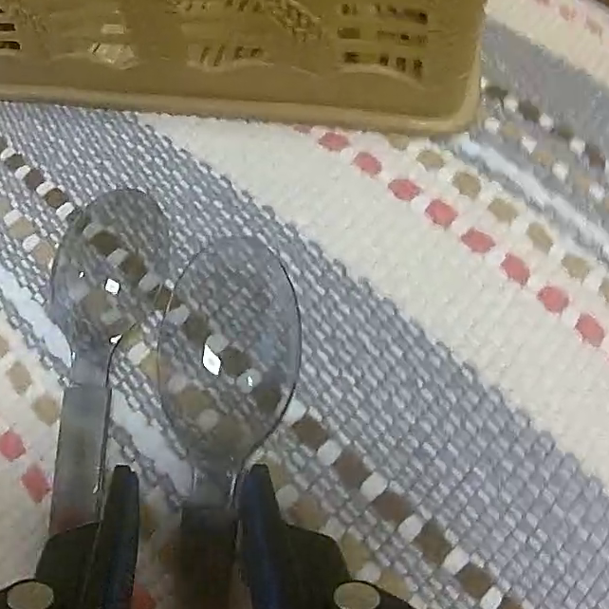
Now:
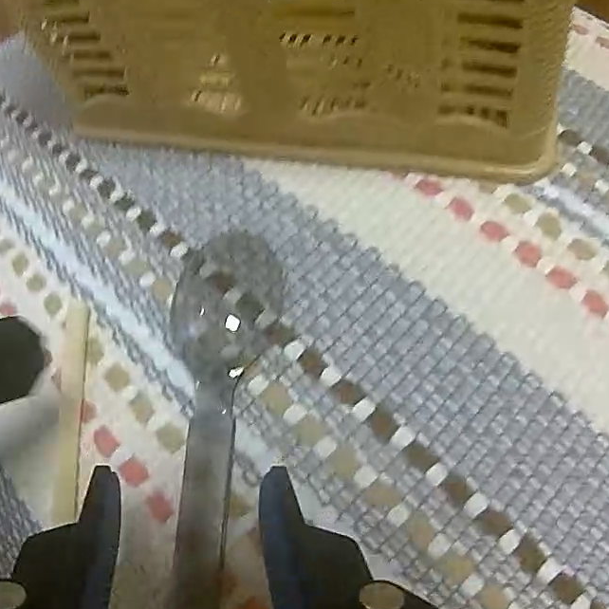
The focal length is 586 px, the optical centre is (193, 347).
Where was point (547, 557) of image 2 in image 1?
[454, 546]
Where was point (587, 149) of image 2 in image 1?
[514, 104]
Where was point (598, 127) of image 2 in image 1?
[528, 83]
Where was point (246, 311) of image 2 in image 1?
[128, 274]
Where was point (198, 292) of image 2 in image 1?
[81, 254]
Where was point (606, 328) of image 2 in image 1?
[527, 296]
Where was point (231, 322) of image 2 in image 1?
[112, 285]
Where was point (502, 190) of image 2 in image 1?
[415, 145]
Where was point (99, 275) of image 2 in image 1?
out of view
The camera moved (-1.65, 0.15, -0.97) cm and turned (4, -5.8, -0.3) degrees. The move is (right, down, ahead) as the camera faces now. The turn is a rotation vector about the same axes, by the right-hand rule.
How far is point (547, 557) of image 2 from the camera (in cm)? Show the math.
In image 1: (454, 546)
Lens distortion: too large to triangulate
Depth by eye ≈ 11.6 cm
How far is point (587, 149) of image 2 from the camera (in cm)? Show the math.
In image 1: (514, 104)
Lens distortion: too large to triangulate
Depth by eye ≈ 15.8 cm
